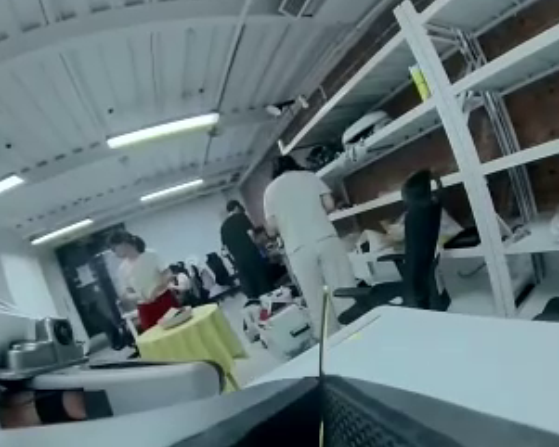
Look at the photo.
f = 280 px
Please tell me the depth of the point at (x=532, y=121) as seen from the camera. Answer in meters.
1.25 m
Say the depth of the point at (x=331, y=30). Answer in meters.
2.67 m
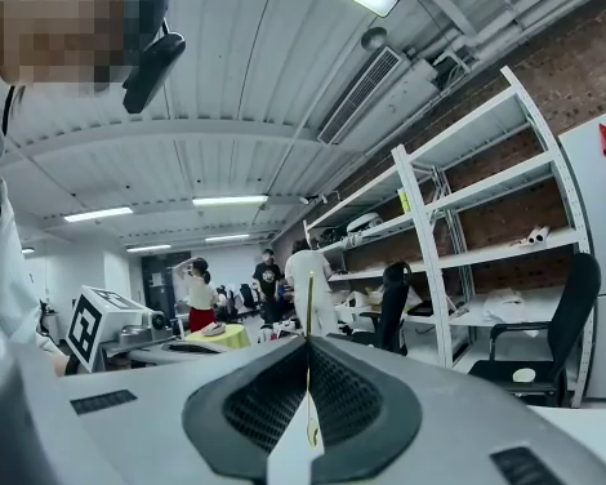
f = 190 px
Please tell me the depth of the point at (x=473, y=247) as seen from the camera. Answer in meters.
1.43 m
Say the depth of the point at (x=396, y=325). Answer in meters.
1.26 m
